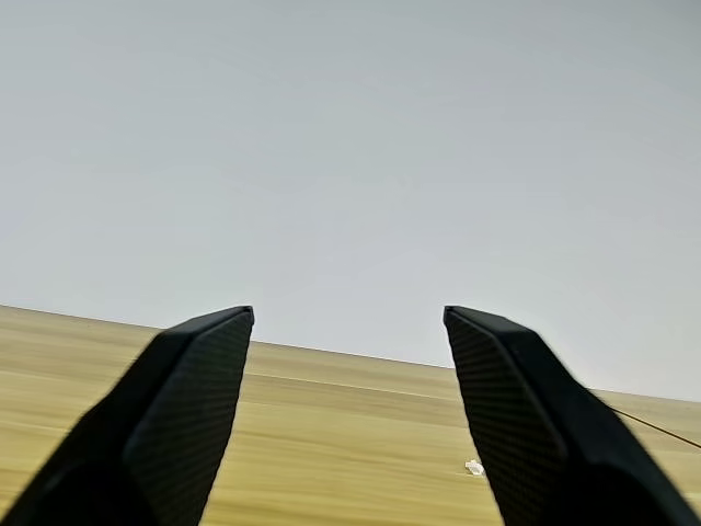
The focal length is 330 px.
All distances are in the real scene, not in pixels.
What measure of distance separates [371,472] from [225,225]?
1.823 ft

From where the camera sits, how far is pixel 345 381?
1.790 ft

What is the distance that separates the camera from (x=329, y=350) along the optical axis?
0.714 m

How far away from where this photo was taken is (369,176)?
2.238 ft

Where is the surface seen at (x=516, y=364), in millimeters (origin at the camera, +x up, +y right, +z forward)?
(-16, 32, 64)

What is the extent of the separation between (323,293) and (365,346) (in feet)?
0.480

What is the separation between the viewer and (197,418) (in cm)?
7.1

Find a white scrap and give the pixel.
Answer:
[473, 469]

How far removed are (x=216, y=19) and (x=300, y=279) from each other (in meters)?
0.539

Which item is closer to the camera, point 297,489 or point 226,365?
point 226,365

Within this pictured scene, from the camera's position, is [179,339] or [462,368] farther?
[462,368]

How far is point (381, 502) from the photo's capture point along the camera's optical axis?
27.1cm

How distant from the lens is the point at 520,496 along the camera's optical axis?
0.210 ft

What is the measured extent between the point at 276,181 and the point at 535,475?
69.0cm

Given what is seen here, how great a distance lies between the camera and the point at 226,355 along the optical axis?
0.282ft

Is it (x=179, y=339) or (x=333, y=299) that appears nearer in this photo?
(x=179, y=339)

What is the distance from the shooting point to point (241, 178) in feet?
2.228

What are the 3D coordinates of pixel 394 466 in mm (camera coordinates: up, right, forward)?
(-179, 43, 324)
